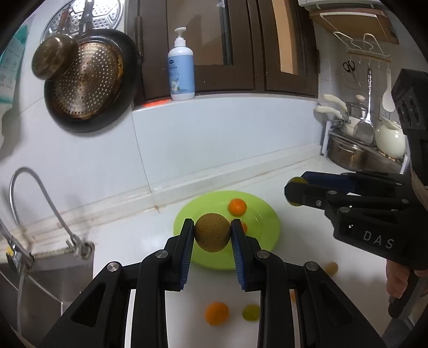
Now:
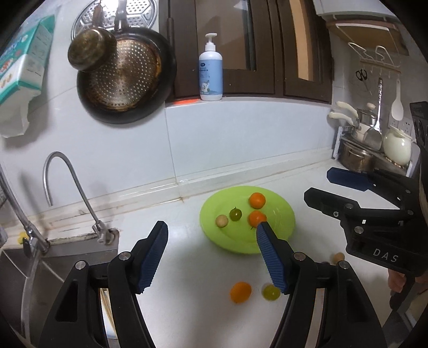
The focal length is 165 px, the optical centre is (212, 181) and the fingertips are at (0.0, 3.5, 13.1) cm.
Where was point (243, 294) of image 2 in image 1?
[220, 316]
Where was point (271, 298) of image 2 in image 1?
[252, 319]
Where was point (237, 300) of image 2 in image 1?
[214, 322]
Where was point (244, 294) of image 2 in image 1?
[221, 315]
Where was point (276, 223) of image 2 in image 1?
[259, 231]
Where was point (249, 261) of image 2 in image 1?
[228, 277]
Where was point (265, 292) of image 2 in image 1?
[245, 314]
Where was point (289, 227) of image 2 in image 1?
[274, 236]
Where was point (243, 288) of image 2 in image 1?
[220, 309]
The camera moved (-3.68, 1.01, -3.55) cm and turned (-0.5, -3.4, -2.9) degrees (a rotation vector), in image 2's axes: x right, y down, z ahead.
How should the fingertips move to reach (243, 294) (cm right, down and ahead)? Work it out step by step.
Match in image 1: (220, 316)
Lens distortion: too large to triangulate
Estimated depth ~ 20.2 cm
Right of the camera ~ 4.8 cm
Down from the camera ~ 17.0 cm
Offset = (right, down, depth) - fingertips = (4.8, 17.0, 20.2) - (0.0, 3.5, 13.1) = (4.8, 13.5, 7.1) cm
Between the fingers? no
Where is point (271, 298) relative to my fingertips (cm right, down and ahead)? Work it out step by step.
Match in image 1: (252, 319)
Lens distortion: too large to triangulate
Estimated depth ~ 19.6 cm
Right of the camera ~ 9.3 cm
Down from the camera ~ 18.2 cm
Offset = (right, down, depth) - fingertips = (9.3, 18.2, 19.6) - (0.0, 3.5, 13.1) = (9.3, 14.7, 6.5) cm
Between the fingers? no
